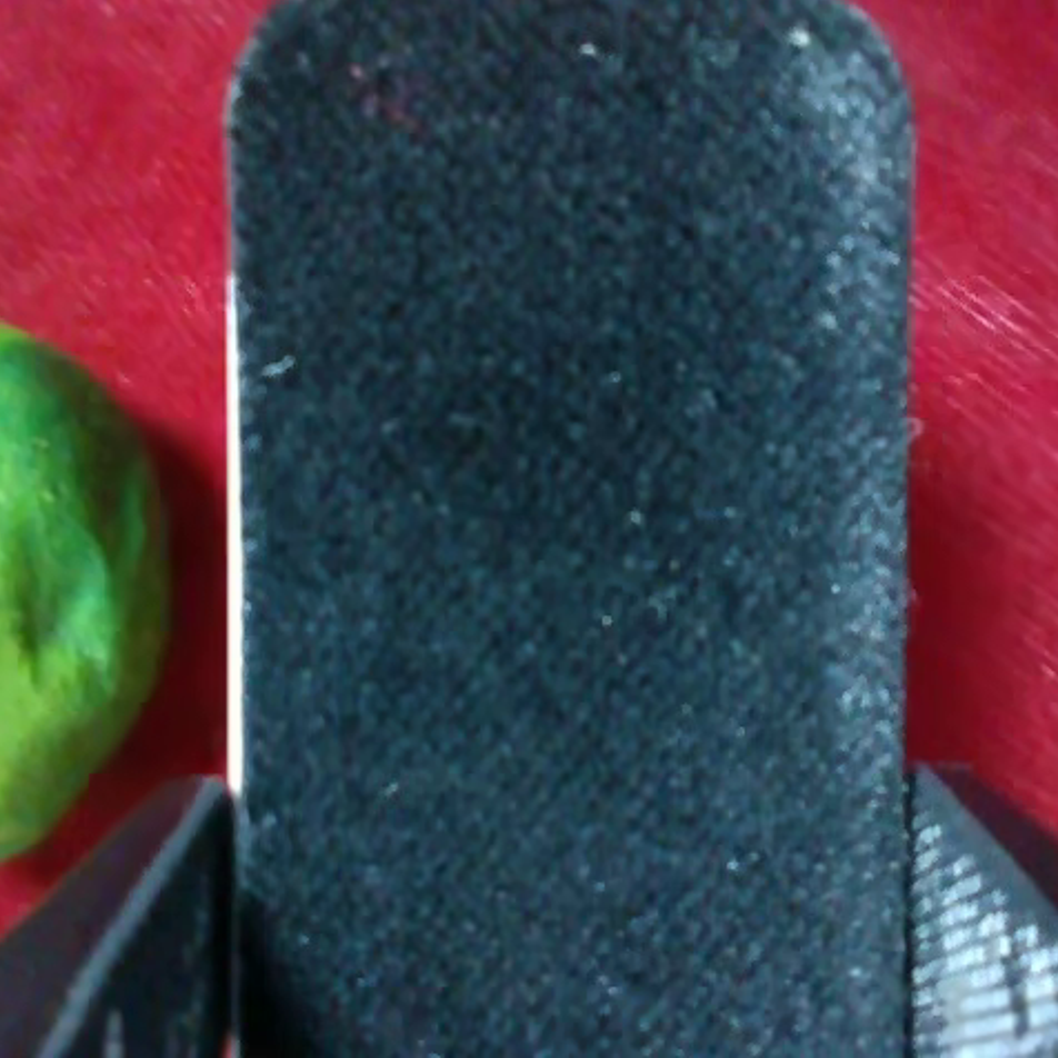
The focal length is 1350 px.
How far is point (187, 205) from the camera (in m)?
0.220
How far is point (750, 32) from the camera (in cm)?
9.5
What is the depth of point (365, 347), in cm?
9.6
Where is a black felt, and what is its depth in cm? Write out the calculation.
Pixel: (572, 245)
Edges: (243, 524), (903, 524)
Apparent size = 903 - 243 = 660 px
True size ≈ 4.8 cm
Depth = focal length * true size / apparent size = 1350 * 4.8 / 660 = 9.8 cm
